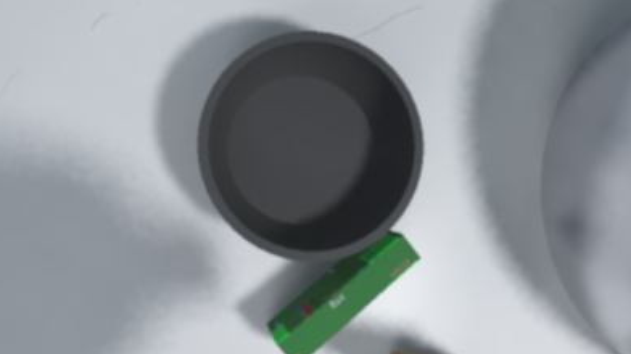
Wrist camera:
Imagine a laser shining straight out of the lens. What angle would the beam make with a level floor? About 78°
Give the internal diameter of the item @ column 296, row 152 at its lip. About 0.08 metres
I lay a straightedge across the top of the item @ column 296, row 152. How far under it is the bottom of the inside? About 0.03 metres
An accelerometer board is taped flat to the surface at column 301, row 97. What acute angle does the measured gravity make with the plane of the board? About 90°
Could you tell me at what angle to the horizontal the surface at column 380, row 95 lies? About 74°
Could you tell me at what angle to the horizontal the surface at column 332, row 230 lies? About 66°
